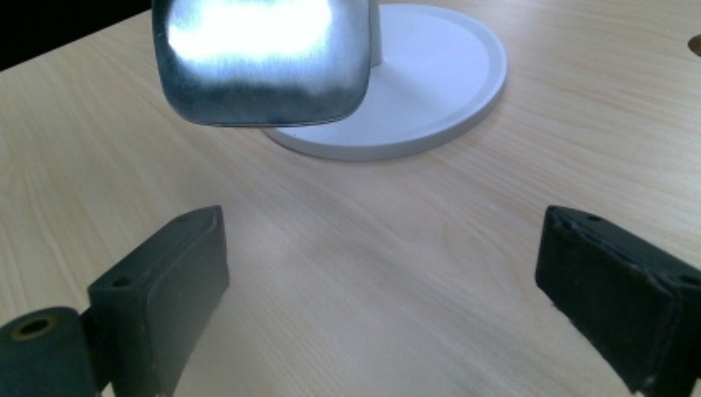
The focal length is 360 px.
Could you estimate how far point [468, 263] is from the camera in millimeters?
roughly 179 millimeters

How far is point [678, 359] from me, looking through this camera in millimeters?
roughly 62 millimeters

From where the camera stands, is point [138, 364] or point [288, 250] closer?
point [138, 364]

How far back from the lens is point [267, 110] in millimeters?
roughly 146 millimeters

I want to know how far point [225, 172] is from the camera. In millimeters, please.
roughly 246 millimeters

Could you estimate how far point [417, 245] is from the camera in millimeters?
roughly 190 millimeters

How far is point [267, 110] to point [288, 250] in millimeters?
roughly 83 millimeters

